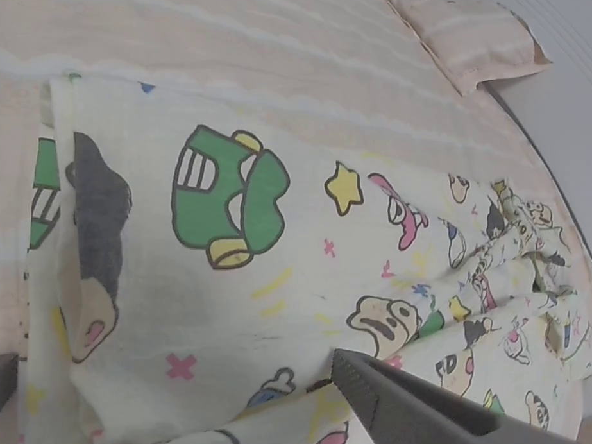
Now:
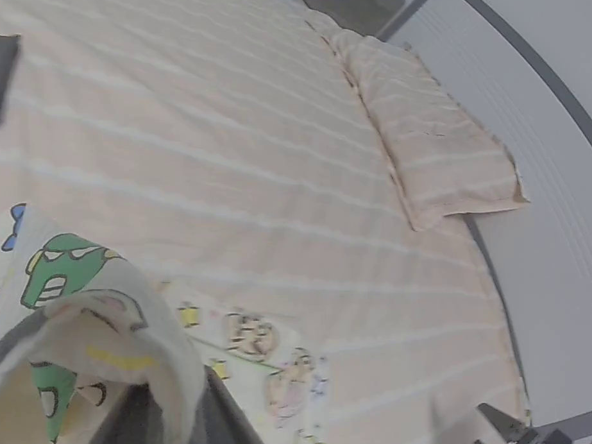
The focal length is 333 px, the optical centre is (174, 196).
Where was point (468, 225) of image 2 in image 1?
[495, 97]
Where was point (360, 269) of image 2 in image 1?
[444, 122]
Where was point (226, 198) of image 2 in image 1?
[287, 29]
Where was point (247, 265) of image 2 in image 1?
[350, 103]
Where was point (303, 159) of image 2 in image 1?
[340, 11]
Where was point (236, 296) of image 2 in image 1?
[359, 139]
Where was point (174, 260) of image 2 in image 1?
[262, 88]
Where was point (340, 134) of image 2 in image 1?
out of view
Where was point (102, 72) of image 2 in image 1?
out of view
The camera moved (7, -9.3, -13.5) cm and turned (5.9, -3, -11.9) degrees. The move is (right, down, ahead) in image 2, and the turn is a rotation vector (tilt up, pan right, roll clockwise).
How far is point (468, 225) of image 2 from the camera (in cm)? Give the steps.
Match in image 1: (495, 97)
Lens distortion: too large to triangulate
Depth ≈ 73.9 cm
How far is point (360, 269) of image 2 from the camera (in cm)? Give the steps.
Match in image 1: (444, 122)
Lens distortion: too large to triangulate
Depth ≈ 44.1 cm
